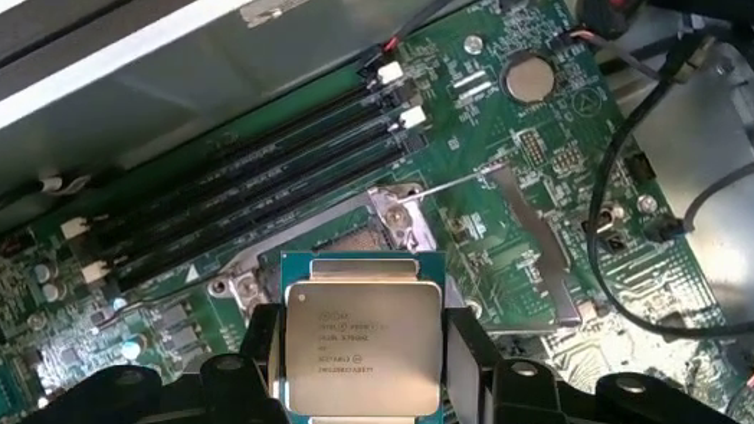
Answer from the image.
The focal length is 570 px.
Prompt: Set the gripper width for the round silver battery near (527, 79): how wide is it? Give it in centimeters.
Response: 2.2

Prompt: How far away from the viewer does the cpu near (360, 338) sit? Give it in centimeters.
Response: 13.8

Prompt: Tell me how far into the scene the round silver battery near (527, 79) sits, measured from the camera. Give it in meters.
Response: 0.243

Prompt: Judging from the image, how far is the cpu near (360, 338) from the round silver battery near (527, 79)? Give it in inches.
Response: 6.0

